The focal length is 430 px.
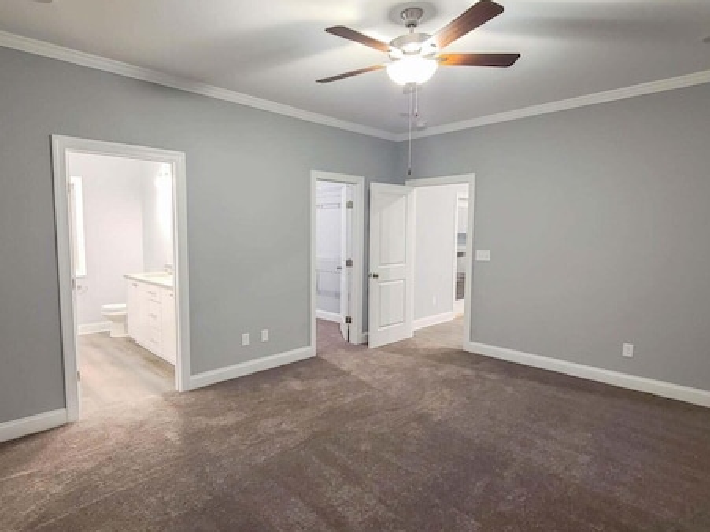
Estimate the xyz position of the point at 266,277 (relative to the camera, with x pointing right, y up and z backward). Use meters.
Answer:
(-0.90, -0.12, -4.23)

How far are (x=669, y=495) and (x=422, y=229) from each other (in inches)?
168

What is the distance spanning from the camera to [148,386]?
376cm

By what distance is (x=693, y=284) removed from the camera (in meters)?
3.81

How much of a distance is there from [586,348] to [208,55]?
4.19 metres

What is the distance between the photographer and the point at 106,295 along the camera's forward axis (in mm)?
5816

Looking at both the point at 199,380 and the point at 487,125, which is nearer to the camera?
the point at 199,380

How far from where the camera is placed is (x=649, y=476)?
2703 millimetres

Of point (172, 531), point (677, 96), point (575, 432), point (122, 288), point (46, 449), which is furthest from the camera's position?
point (122, 288)

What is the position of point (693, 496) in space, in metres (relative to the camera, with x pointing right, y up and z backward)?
(1.82, -1.26, -2.52)

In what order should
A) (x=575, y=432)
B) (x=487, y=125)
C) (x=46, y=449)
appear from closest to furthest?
(x=46, y=449) → (x=575, y=432) → (x=487, y=125)

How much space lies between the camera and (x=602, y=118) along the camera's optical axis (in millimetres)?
4164

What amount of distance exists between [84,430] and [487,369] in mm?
3659

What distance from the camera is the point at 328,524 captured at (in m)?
2.11

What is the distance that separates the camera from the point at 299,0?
2.30 metres

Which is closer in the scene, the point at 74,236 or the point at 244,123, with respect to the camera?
the point at 244,123

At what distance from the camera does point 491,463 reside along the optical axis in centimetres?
275

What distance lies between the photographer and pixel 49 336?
285cm

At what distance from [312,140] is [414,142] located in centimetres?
154

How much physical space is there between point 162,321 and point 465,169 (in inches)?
148

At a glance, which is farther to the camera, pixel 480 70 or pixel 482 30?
pixel 480 70

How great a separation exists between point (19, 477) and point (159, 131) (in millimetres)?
2556

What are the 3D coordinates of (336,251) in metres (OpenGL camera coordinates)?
(-0.31, 0.22, -6.47)
